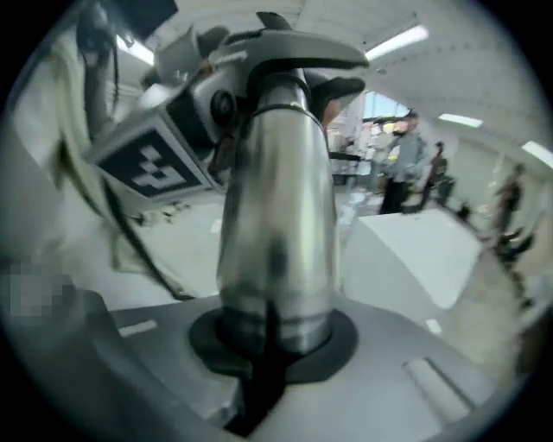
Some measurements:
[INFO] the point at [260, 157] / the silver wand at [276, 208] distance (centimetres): 2.9
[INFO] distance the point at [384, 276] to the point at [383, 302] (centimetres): 16.2
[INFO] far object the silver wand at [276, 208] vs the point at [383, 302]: point at [383, 302]
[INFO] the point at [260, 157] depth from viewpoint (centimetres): 6.4
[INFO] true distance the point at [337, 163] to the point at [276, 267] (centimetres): 334.6
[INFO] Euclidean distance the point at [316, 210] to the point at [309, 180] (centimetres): 1.5
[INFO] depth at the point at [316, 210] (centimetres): 6.2
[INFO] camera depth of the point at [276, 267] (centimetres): 5.4
